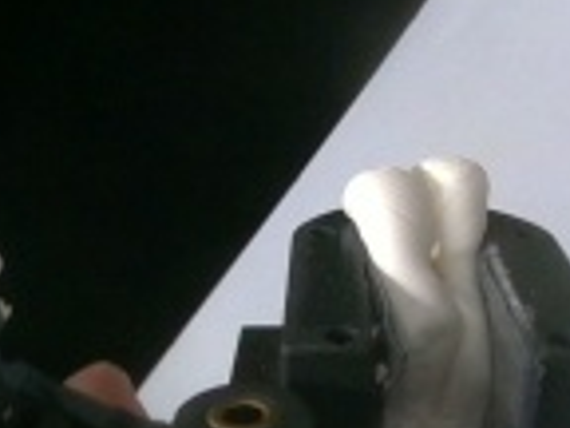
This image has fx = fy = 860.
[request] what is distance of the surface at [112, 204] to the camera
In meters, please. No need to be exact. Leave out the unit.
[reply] 1.07
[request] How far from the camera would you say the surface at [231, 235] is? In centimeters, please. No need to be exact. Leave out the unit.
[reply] 112
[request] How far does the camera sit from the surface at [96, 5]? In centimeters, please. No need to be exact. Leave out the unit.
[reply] 101
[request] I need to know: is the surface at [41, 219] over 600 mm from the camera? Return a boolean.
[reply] true
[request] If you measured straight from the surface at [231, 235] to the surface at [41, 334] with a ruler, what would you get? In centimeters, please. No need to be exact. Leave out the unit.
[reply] 27
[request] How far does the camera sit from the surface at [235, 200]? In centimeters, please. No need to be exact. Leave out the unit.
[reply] 111
